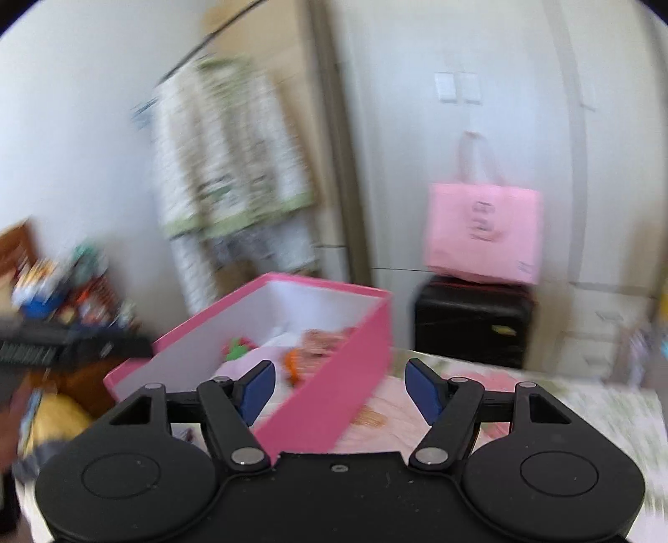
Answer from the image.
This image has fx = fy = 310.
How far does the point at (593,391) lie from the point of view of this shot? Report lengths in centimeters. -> roughly 28.1 cm
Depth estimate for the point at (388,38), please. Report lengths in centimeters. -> roughly 70.4 cm
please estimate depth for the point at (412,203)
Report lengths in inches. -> roughly 37.1 in
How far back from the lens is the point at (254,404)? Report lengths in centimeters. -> roughly 11.2 cm
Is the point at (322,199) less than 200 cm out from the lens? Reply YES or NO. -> YES
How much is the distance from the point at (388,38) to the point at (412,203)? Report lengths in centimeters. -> roughly 55.8 cm
